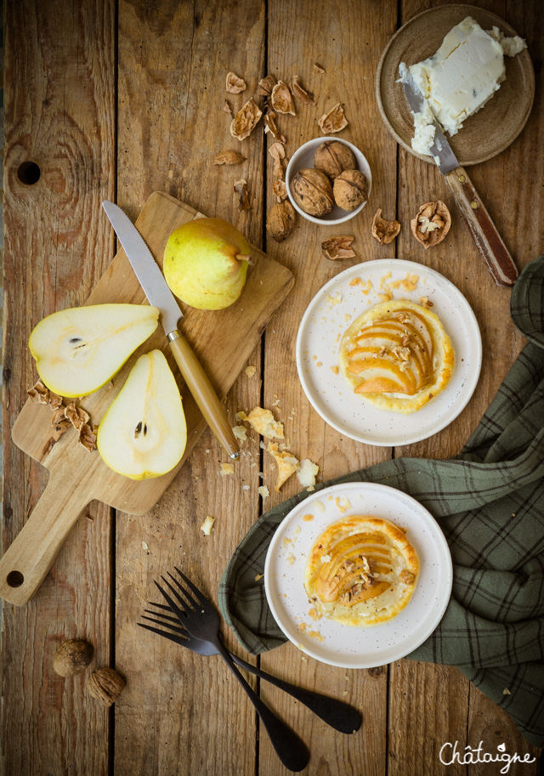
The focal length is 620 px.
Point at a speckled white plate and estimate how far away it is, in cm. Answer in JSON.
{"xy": [334, 632], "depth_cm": 49.9}
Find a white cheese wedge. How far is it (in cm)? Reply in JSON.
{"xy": [459, 77], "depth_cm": 47.0}
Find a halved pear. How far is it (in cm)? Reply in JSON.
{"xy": [89, 345], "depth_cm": 48.1}
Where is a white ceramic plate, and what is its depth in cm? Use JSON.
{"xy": [353, 306], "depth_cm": 50.5}
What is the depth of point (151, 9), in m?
0.513
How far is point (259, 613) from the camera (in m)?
0.509
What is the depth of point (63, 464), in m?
0.505
